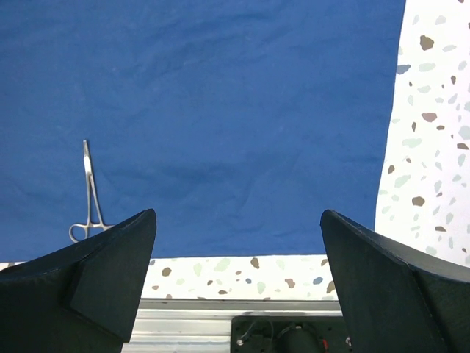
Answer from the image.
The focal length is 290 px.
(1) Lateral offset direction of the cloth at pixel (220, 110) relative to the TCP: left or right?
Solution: left
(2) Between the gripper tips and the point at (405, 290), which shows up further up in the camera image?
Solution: the gripper tips
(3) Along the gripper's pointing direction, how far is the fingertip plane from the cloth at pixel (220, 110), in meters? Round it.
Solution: about 0.20 m
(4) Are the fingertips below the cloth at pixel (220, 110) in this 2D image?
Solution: yes
